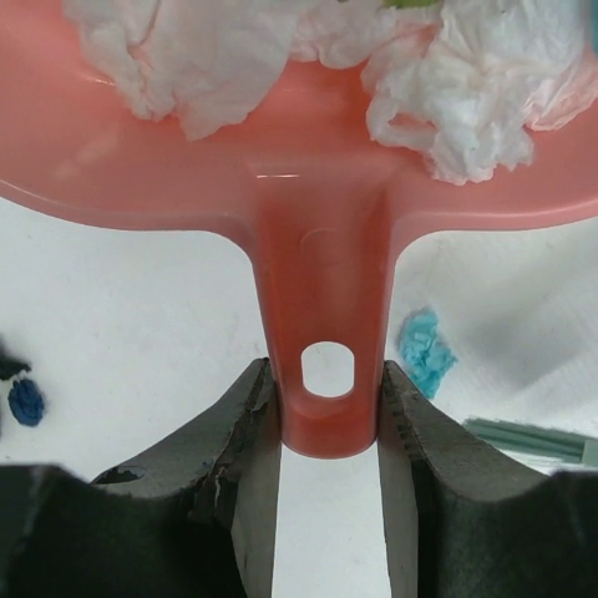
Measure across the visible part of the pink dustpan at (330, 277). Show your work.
Actual size ≈ 8.5 cm
Opposite edges: (330, 71), (330, 456)
Size in the image = 456 - 71 = 385 px
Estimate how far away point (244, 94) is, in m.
0.098
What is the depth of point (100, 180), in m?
0.094
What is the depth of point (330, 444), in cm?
12.9
